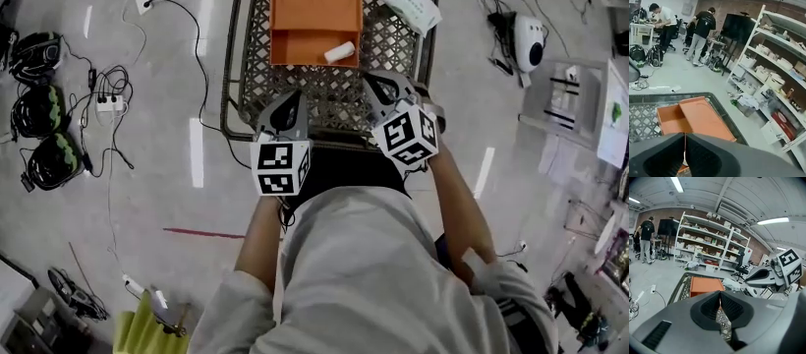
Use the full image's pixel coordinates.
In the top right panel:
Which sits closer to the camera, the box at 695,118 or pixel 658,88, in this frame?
the box at 695,118
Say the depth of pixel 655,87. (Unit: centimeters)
approximately 129.2 centimeters
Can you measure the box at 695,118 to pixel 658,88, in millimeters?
approximately 1296 millimeters
